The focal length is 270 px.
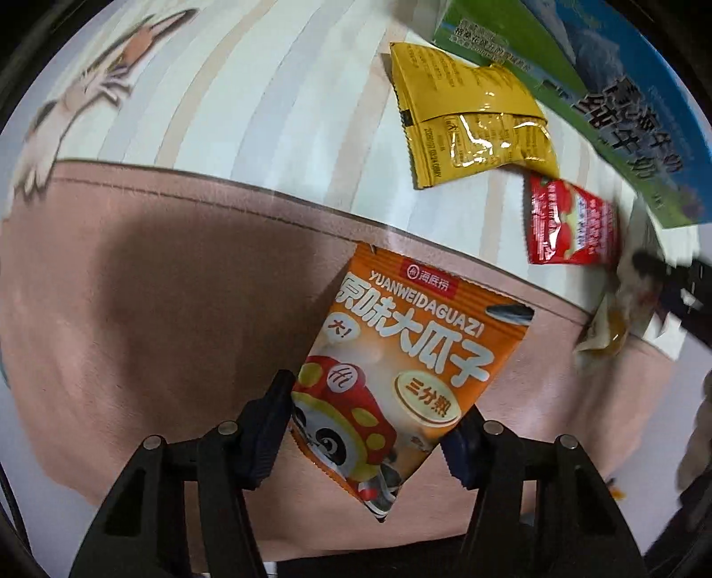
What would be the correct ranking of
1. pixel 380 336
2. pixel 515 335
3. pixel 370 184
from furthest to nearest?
pixel 370 184 → pixel 380 336 → pixel 515 335

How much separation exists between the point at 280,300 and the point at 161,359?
0.258ft

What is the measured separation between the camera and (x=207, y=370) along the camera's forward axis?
0.411 feet

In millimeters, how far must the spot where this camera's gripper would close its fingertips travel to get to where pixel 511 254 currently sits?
110

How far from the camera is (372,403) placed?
8.1 cm

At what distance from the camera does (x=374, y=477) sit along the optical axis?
0.076m

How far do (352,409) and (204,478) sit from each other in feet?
0.166

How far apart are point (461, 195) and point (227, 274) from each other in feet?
0.412

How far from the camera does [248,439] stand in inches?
2.66

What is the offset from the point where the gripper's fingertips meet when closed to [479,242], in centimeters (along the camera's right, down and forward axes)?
(6.6, -6.7, 0.6)

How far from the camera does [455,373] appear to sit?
0.230ft

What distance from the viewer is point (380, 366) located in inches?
3.28

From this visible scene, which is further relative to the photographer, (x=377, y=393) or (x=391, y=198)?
(x=391, y=198)

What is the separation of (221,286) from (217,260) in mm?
12

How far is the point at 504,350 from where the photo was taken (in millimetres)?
64

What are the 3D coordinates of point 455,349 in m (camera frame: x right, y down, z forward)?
(0.027, 0.013, 0.072)

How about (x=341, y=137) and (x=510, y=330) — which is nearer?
(x=510, y=330)

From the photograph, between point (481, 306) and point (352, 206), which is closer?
point (481, 306)

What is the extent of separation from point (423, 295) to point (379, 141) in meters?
0.084

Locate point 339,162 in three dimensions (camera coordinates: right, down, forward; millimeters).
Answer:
(-9, -66, 117)

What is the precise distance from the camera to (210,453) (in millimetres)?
57

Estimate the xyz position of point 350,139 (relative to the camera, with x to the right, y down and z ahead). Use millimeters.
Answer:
(-4, -78, 116)

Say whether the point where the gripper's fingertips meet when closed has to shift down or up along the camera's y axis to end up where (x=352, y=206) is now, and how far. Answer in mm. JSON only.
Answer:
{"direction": "up", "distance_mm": 80}

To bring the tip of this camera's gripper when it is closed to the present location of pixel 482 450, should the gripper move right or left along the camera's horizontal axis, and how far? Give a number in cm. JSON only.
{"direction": "right", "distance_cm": 3.5}

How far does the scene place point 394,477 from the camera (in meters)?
0.072

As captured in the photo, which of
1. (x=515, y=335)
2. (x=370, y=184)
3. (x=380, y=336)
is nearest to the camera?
(x=515, y=335)

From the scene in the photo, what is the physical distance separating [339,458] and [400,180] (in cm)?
12.3
